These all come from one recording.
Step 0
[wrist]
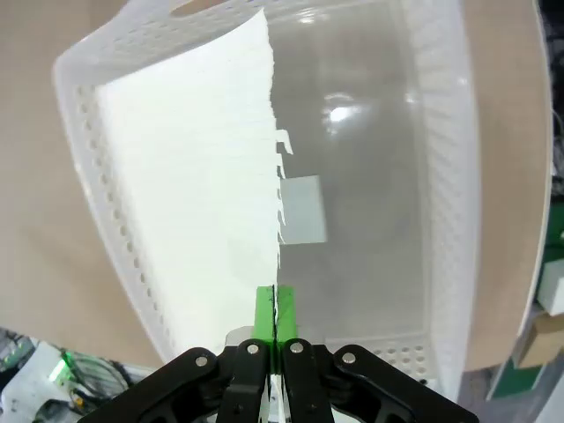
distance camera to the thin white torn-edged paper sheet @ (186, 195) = 21.3 centimeters
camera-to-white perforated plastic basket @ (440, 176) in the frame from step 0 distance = 16.9 centimeters
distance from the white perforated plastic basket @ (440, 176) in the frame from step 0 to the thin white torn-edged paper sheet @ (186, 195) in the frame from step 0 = 16.4 centimeters
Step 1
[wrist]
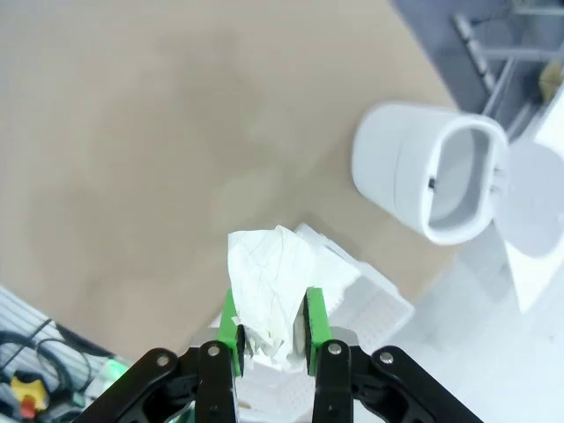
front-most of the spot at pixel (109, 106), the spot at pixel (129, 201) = the spot at pixel (109, 106)
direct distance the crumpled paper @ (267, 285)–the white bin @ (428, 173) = 19.9 centimeters
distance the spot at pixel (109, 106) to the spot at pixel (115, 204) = 10.6 centimeters
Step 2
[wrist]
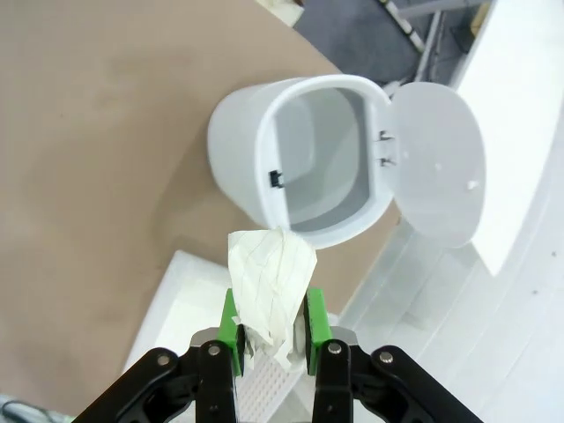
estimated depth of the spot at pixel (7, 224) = 24.1 centimeters
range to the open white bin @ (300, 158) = 36.5 centimeters
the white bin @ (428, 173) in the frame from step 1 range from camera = 25.8 centimeters
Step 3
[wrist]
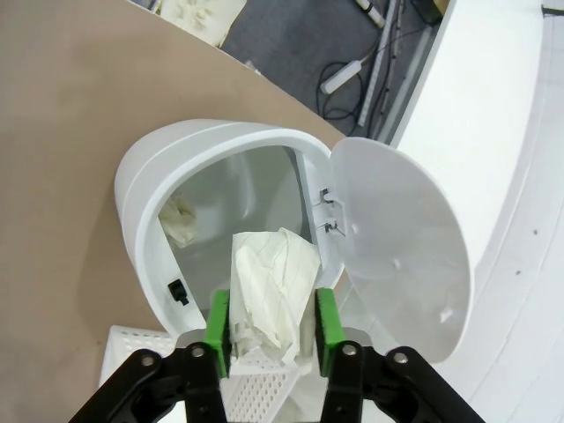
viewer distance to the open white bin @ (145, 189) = 14.4 centimeters
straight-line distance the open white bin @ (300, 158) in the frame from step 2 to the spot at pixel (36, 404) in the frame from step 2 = 50.2 centimeters
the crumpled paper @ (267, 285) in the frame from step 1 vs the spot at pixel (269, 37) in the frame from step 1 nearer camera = the crumpled paper @ (267, 285) in the frame from step 1
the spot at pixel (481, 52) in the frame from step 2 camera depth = 48.3 centimeters
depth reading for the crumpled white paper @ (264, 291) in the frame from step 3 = 12.5 centimeters
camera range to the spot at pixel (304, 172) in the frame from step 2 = 36.9 centimeters
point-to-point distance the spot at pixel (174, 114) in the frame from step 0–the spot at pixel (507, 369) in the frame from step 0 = 161.8 centimeters
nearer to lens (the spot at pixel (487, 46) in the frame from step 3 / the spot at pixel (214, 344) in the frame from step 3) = the spot at pixel (214, 344) in the frame from step 3
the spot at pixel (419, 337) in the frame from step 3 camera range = 14.0 centimeters
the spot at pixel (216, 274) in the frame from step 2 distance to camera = 36.8 centimeters
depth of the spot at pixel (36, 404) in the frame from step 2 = 30.1 centimeters
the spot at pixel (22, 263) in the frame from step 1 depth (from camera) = 30.4 centimeters
